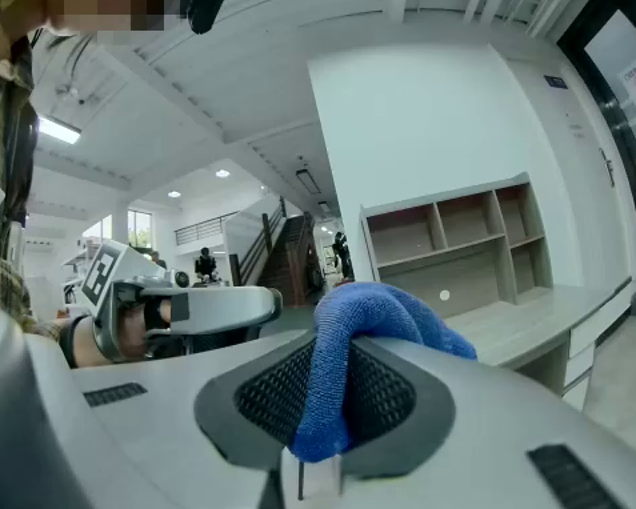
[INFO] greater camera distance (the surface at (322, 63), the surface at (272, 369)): The surface at (322, 63).
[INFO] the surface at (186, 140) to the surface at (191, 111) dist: 0.6 meters.
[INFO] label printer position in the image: Not visible.
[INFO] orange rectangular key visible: False.
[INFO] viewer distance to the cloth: 0.1 meters.
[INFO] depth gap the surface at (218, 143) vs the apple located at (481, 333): Apple not visible.
